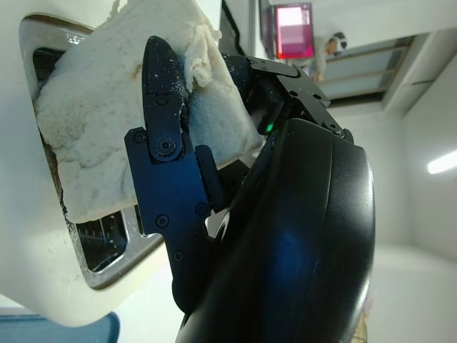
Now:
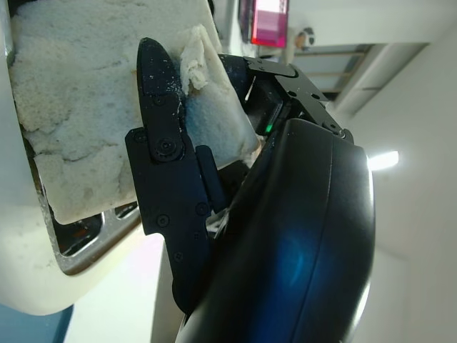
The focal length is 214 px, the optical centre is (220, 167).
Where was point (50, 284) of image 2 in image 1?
[78, 296]
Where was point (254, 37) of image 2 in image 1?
[280, 52]
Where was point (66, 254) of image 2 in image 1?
[94, 270]
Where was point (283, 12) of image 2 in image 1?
[307, 23]
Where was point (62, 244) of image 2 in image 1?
[91, 261]
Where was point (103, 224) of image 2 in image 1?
[128, 242]
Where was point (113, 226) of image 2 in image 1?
[138, 245]
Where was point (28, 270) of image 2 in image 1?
[58, 283]
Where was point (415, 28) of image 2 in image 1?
out of view
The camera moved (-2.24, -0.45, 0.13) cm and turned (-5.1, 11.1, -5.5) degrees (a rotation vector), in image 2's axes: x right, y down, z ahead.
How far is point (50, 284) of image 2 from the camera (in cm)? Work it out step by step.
Same point in image 1: (78, 296)
Lens distortion: small
With the camera's turn undone = (78, 296) rotated by (5.1, -11.1, 5.5) degrees = (5, 273)
Disparity in x = 5 - 50 = -45 px
Pixels from centre = 5 - 220 = -215 px
Depth = (focal length × move right - pixels from centre × move ahead) / disparity = (214 × (-2.24) - (-215) × 0.13) / (-45) = (-479.36 - (-27.95)) / (-45) = -451.41 / (-45) = 10.0 cm
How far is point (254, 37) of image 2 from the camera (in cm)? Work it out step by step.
Same point in image 1: (280, 52)
Lens distortion: small
With the camera's turn undone = (280, 52) rotated by (5.1, -11.1, 5.5) degrees = (251, 36)
Disparity in x = 251 - 254 = -3 px, too small to triangulate
Depth by eye ≈ 135.1 cm
